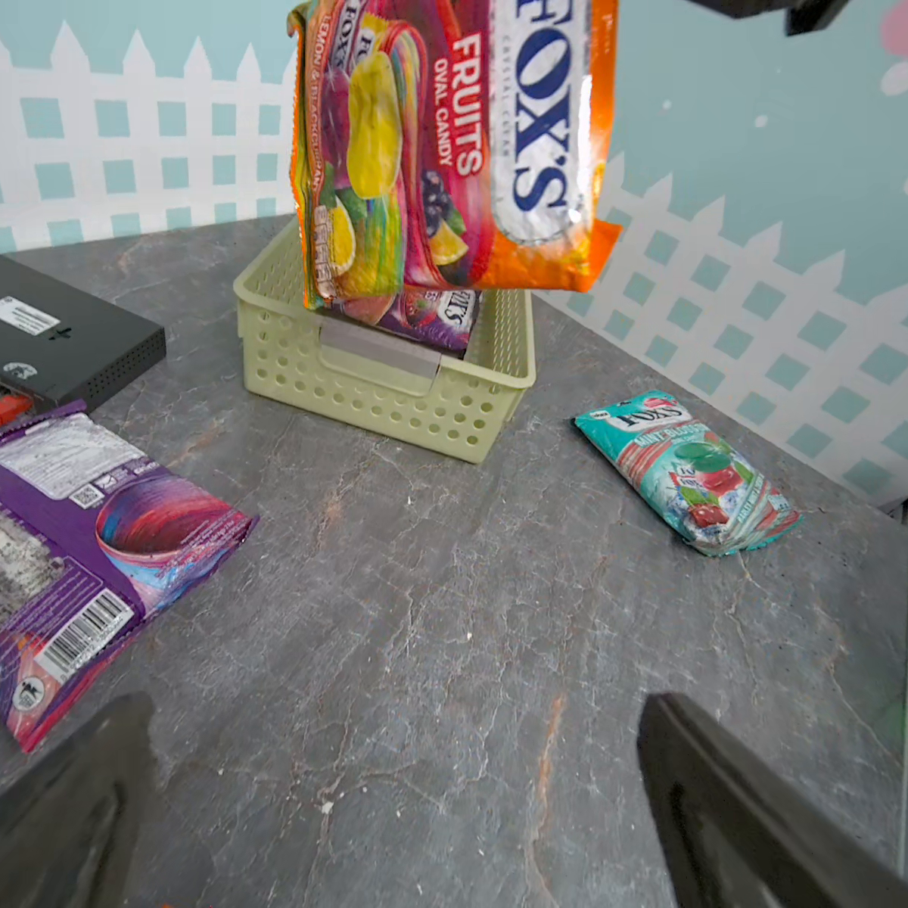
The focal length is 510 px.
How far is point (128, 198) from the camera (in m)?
0.541
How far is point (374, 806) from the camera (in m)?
0.223
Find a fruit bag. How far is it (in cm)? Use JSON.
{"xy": [682, 467], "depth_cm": 40.4}
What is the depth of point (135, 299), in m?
0.444
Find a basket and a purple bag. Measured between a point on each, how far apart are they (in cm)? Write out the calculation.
Basket: pixel (324, 364), depth ≈ 35.0 cm
Purple bag: pixel (26, 546), depth ≈ 24.1 cm
Offset in the image plane ≈ 16.0 cm
Depth offset = 35.0 - 24.1 = 10.9 cm
Straight-line distance = √(offset in the image plane² + depth offset²) = √(16.0² + 10.9²) = 19.4 cm
